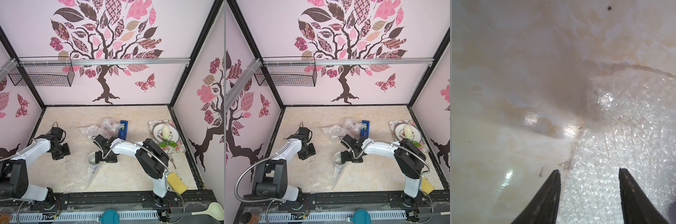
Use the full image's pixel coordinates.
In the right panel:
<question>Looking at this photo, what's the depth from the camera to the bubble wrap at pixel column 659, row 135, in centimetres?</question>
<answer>Roughly 11.7 centimetres.</answer>
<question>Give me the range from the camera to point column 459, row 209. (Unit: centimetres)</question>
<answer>About 15.9 centimetres.</answer>
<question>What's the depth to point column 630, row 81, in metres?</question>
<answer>Depth: 0.099 metres.</answer>
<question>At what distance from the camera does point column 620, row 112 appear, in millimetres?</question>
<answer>Its depth is about 110 millimetres.</answer>
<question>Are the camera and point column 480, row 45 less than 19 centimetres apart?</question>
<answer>yes</answer>
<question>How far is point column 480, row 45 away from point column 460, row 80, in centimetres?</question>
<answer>roughly 3.0 centimetres</answer>
